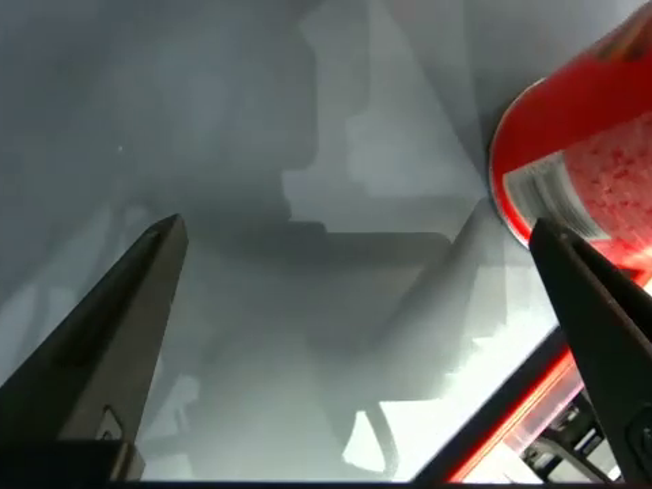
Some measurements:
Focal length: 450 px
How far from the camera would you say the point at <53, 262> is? It's 6.1 inches away.
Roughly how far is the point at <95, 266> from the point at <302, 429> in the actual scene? Just about 3.6 inches.
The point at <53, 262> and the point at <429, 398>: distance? It's about 5.4 inches.
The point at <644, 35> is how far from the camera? Close to 3.7 inches.
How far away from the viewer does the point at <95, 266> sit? Maybe 6.1 inches.
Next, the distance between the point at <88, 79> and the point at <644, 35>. It's about 6.4 inches.
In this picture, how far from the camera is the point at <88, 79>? About 6.2 inches from the camera.
